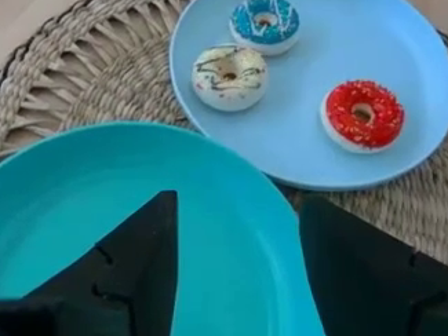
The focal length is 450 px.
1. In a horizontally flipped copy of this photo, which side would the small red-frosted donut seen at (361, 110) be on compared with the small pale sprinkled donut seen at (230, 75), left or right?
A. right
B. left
B
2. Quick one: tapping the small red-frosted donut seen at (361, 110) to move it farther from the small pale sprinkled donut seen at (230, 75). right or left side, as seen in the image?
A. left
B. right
A
